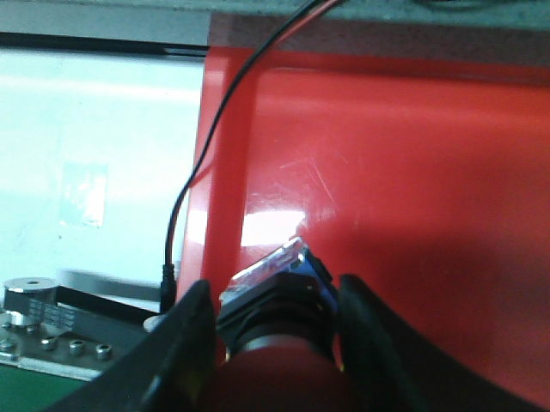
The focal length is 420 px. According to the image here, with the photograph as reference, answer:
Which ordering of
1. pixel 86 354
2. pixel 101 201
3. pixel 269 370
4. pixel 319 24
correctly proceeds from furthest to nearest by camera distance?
pixel 101 201
pixel 86 354
pixel 319 24
pixel 269 370

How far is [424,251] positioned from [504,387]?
0.083 meters

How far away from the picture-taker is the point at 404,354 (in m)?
0.075

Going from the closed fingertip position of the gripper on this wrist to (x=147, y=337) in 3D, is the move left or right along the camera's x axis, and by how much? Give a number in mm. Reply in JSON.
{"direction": "left", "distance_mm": 28}

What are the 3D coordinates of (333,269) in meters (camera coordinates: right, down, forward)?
(0.036, 0.043, 0.248)

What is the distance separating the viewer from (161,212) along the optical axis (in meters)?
0.265

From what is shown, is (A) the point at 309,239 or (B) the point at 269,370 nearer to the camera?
(B) the point at 269,370

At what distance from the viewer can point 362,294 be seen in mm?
101

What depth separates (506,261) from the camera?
9.23 inches

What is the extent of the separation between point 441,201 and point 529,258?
0.055 metres

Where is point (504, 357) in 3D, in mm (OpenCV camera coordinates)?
(126, 88, 232)

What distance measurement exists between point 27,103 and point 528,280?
0.325 metres

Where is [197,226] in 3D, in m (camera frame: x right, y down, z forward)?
(-0.041, 0.016, 0.229)

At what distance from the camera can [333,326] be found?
0.117m

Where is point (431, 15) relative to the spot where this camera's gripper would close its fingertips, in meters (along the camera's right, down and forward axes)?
(0.056, -0.099, 0.041)

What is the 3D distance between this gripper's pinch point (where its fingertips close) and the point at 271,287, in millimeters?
11

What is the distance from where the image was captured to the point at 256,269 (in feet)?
0.506

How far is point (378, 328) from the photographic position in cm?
8.5

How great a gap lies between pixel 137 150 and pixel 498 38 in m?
0.206

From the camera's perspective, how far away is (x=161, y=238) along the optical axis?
26.4 cm

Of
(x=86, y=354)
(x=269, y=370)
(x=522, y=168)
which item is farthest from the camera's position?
(x=522, y=168)

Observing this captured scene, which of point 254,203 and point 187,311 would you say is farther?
point 254,203

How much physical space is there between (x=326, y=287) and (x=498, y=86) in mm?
174

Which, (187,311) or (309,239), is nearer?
(187,311)

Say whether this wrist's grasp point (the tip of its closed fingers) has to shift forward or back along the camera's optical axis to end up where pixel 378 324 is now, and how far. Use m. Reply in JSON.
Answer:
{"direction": "back", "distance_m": 0.030}

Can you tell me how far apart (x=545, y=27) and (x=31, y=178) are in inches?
11.45

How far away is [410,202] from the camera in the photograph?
24.4 centimetres
